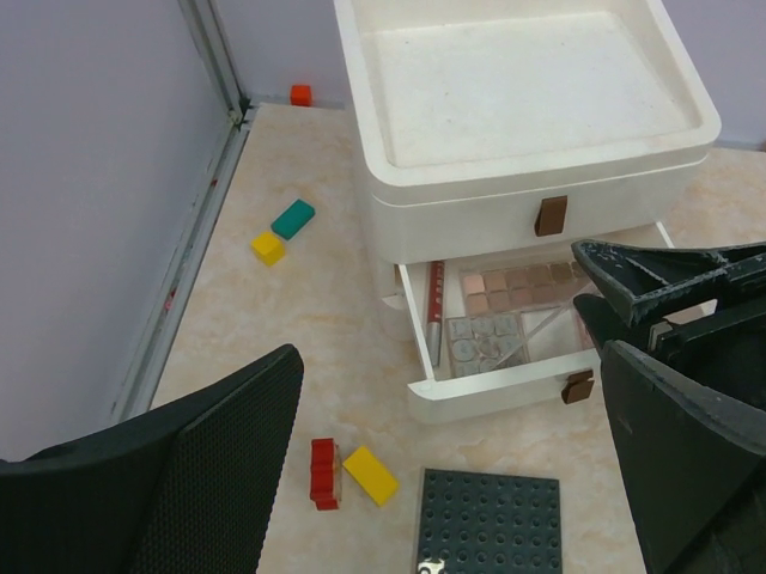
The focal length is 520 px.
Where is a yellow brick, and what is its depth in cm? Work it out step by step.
Pixel: (366, 469)
Endpoints: (353, 454), (391, 496)
Size in the image = √((391 − 353)² + (496 − 454)²) = 57 px
Actual size ≈ 5.0 cm
Distance from the camera = focal length × actual size / size in the image = 520 × 5.0 / 57 = 45.6 cm
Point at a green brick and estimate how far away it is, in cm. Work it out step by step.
Pixel: (296, 215)
Endpoints: (278, 234), (308, 203)
Size in the image = √((308 − 278)² + (234 − 203)²) = 43 px
Actual size ≈ 5.2 cm
Distance from the camera = focal length × actual size / size in the image = 520 × 5.2 / 43 = 62.9 cm
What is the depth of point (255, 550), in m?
0.11
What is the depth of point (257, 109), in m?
0.74
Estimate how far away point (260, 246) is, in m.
0.58
